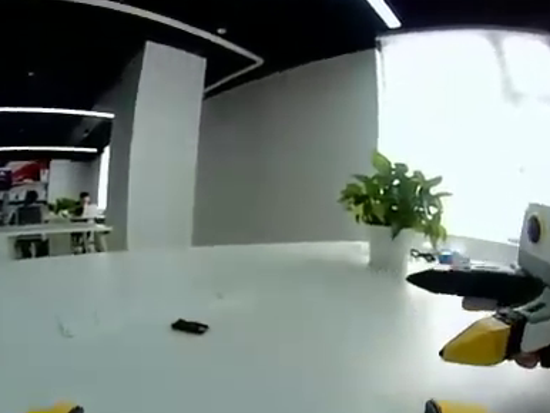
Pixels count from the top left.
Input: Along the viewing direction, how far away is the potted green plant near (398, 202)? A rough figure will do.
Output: 3 ft.
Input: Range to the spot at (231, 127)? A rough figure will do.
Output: 11 ft.
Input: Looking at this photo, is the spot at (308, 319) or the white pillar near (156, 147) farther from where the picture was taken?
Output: The white pillar near (156, 147).
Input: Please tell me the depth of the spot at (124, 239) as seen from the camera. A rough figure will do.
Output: 7 ft.
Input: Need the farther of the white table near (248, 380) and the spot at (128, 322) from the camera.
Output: The spot at (128, 322).
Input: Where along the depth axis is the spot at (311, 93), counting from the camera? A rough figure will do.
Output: 9 ft.
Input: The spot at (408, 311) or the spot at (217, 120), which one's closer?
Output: The spot at (408, 311).
